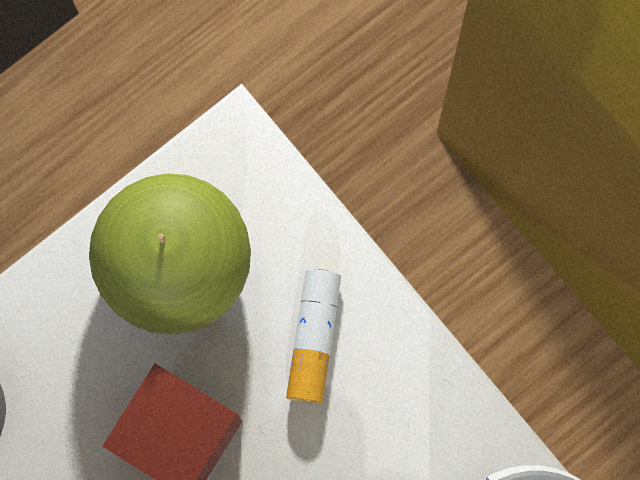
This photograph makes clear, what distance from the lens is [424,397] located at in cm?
84.4

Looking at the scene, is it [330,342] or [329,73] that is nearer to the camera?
[330,342]

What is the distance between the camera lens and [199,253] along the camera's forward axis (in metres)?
0.788

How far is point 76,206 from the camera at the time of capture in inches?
58.32

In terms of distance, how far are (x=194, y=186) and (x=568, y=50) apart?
0.318 metres

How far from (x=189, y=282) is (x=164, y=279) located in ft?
0.038

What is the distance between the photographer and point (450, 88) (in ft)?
4.386

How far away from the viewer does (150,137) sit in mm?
1492

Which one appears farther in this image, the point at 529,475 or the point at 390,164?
the point at 390,164

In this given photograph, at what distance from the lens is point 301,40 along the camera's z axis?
150.7 centimetres

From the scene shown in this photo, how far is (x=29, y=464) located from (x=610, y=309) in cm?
67.1

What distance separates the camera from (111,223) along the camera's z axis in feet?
2.616

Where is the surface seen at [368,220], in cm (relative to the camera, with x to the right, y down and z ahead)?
(4.2, -1.7, 147.6)

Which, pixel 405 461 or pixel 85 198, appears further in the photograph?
pixel 85 198

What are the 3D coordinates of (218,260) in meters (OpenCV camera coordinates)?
(-0.048, 0.010, 0.793)

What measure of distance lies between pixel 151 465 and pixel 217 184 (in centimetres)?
15.4

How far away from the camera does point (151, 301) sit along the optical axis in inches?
31.14
